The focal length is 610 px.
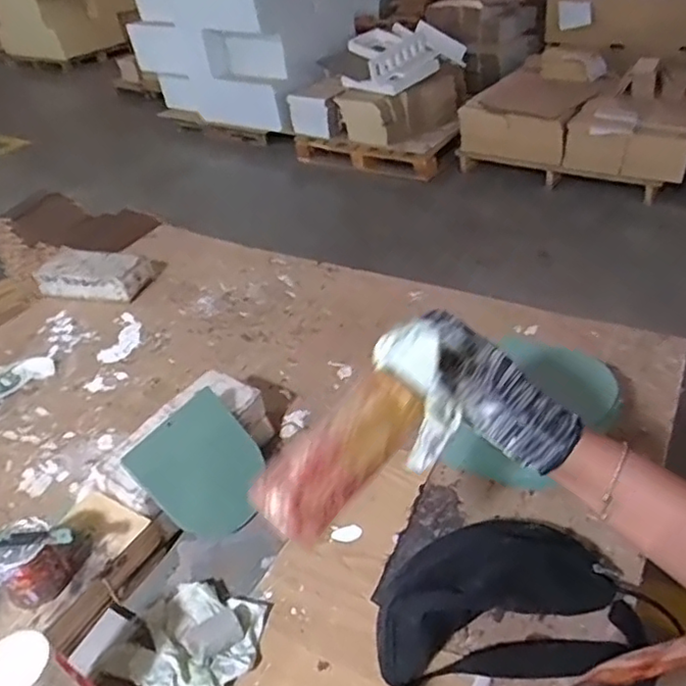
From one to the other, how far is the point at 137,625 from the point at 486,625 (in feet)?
1.344

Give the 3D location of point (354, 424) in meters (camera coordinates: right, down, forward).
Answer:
(0.009, 0.055, 0.422)

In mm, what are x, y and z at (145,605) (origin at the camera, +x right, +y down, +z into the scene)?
(-249, 334, 820)

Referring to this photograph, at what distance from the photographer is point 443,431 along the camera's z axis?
0.446 meters

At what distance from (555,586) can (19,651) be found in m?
0.515

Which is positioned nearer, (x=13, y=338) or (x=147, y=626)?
(x=147, y=626)

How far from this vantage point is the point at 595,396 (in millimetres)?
805

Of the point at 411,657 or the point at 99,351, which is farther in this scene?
the point at 99,351

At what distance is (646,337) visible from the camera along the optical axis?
1.035 meters

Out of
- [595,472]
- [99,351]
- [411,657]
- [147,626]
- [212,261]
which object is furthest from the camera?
[212,261]

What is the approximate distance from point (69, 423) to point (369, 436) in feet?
2.717

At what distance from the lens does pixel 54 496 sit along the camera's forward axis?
0.975m

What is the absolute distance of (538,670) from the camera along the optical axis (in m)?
0.634

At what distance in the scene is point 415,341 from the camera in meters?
0.423

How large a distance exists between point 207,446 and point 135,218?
155.4 cm

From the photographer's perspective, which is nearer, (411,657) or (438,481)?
(411,657)

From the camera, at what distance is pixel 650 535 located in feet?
1.354

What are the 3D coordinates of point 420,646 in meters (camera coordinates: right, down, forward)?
(0.079, 0.304, 0.624)

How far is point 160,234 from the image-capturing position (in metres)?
1.614

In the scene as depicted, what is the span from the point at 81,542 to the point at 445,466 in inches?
19.05

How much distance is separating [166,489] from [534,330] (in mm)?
658

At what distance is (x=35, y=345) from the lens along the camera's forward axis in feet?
4.186

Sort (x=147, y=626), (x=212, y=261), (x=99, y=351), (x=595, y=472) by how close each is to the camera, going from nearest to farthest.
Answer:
1. (x=595, y=472)
2. (x=147, y=626)
3. (x=99, y=351)
4. (x=212, y=261)
